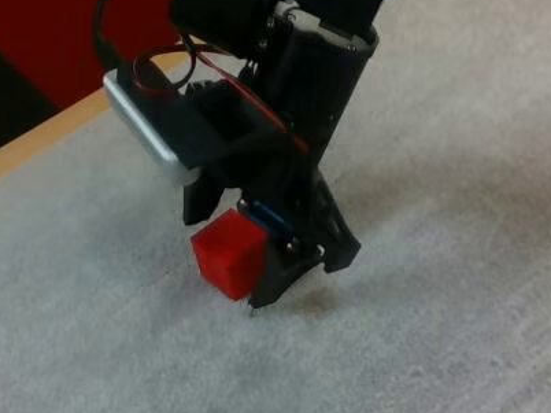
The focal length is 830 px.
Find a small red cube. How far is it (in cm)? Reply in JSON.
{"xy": [230, 246], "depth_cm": 54.5}
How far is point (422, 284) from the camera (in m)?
0.552
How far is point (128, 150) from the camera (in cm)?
69.1
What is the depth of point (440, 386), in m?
0.500
